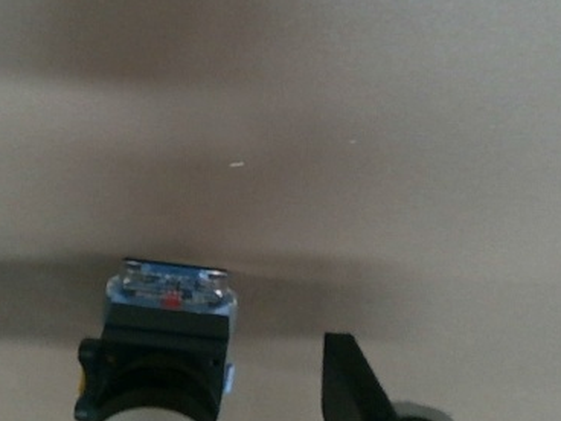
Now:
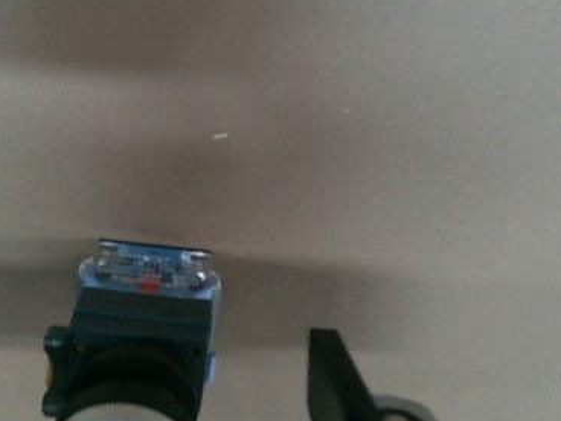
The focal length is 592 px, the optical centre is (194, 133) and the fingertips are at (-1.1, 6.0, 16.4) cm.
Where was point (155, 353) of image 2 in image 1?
[179, 363]
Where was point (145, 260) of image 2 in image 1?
[167, 278]
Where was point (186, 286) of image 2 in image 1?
[205, 302]
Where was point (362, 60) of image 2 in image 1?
[365, 79]
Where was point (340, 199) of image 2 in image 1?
[347, 210]
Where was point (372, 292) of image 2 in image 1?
[378, 294]
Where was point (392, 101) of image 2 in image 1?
[394, 117]
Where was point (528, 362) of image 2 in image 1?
[529, 358]
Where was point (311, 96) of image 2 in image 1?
[318, 115]
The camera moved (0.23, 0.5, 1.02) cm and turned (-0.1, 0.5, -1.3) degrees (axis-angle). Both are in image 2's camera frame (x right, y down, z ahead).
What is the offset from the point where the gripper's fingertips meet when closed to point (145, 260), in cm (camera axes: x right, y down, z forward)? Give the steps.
Same point in image 1: (167, 278)
Lens distortion: small, but the point shifts too little to triangulate reliably
Depth: about 16.0 cm
Right of the camera = (x - centre x) * depth / focal length = (145 - 194) * 16.0 / 592 = -1.3 cm
Down from the camera = (y - centre y) * depth / focal length = (260 - 133) * 16.0 / 592 = 3.4 cm
From the fingertips = (right, down, depth) - fingertips = (-1.3, 3.4, 16.0) - (-1.1, 6.0, 16.4) = (-0.2, -2.6, -0.4) cm
Would closing now pinch that exact spot? no
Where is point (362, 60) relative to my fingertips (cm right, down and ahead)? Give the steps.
Same point in image 1: (365, 79)
Lens distortion: small
With the camera's turn undone = (365, 79) rotated by (0.1, -0.5, 1.3) degrees = (361, 82)
Shift in y = 82 - 60 = 22 px
Pixels from centre = 82 - 133 = -51 px
Depth = (focal length * move down - pixels from centre * move ahead) / shift = (592 * 0.5 - (-51) * 1.02) / 22 = (296 - (-52.02)) / 22 = 348.02 / 22 = 15.8 cm
Right of the camera = (x - centre x) * depth / focal length = (362 - 194) * 15.8 / 592 = 4.5 cm
Down from the camera = (y - centre y) * depth / focal length = (60 - 133) * 15.8 / 592 = -1.9 cm
From the fingertips = (right, down, depth) - fingertips = (4.5, -1.9, 15.8) - (-1.1, 6.0, 16.4) = (5.6, -7.9, -0.6) cm
Would closing now pinch that exact spot? no
